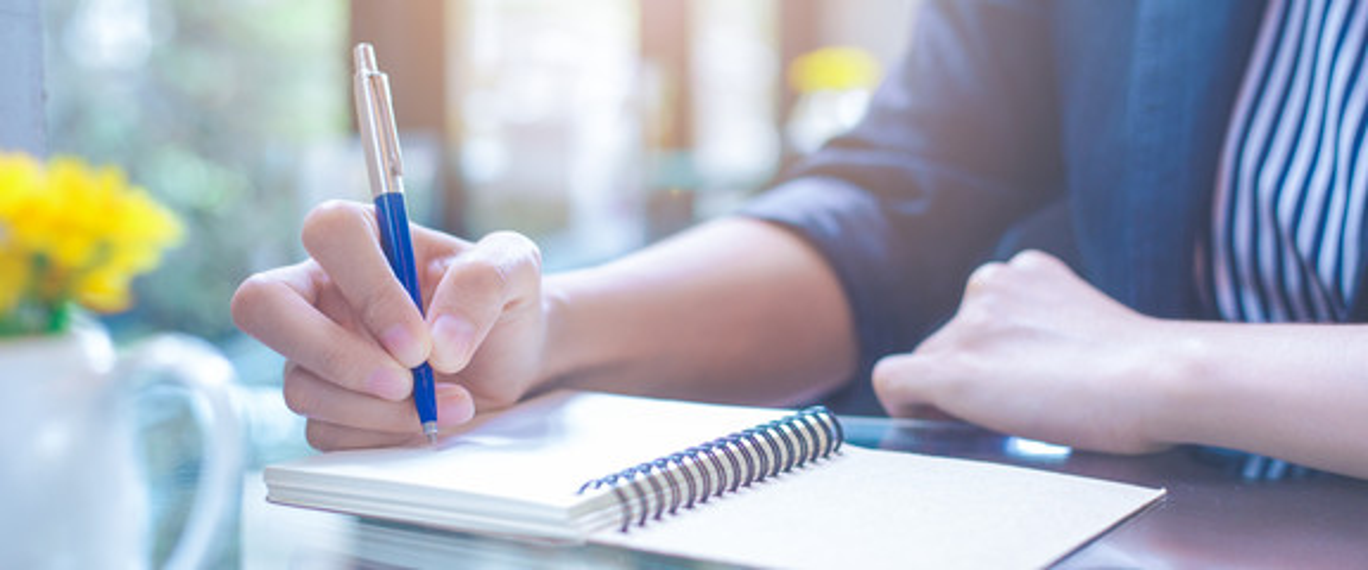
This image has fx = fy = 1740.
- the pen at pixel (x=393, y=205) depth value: 59.0 cm.
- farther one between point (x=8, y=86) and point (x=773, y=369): Point (x=773, y=369).
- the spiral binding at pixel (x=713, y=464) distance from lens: 52.7 cm.
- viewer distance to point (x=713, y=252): 79.3 cm.
